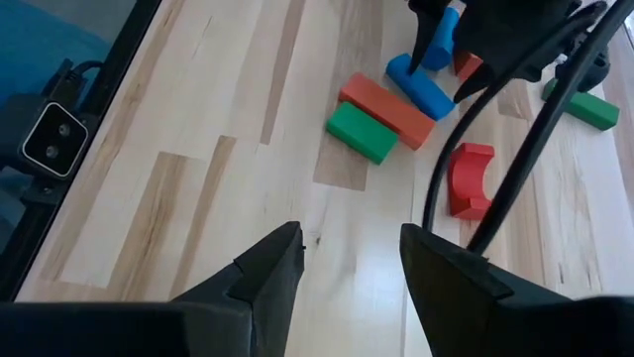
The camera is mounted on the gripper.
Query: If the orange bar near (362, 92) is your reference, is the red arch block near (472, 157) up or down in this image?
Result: Down
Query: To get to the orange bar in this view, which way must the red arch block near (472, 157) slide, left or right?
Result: Left
